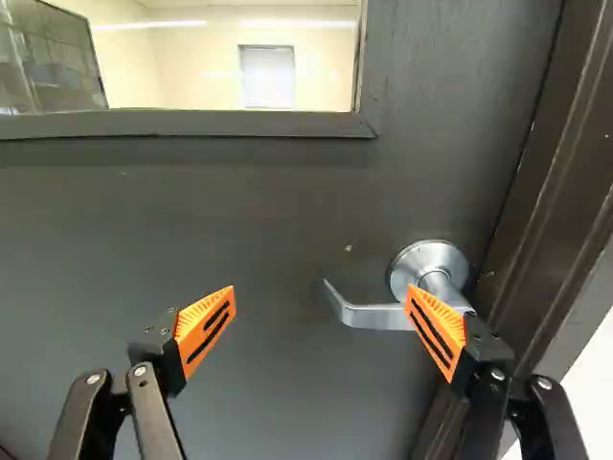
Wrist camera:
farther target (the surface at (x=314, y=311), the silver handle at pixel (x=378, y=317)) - the surface at (x=314, y=311)
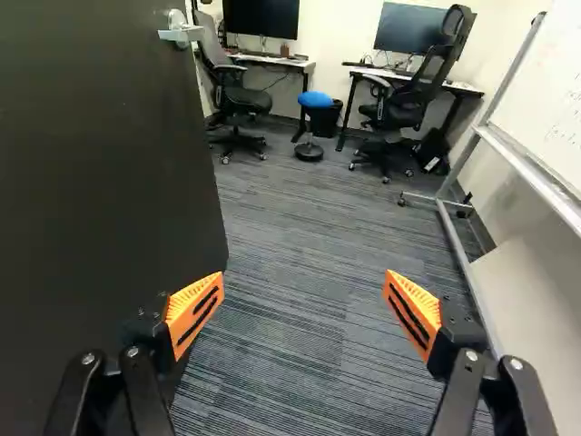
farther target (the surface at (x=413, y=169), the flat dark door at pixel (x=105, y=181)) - the surface at (x=413, y=169)
